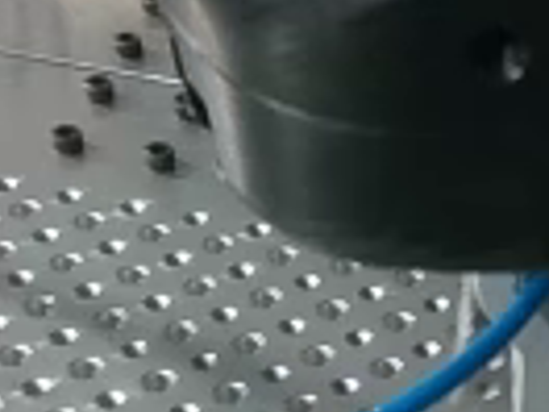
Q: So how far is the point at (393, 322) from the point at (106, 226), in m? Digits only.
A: 0.095
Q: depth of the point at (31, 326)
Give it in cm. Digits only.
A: 36.9
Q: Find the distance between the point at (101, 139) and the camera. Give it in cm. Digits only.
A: 43.9
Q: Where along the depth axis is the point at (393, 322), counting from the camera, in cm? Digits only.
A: 37.4
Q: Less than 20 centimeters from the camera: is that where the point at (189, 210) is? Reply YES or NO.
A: NO
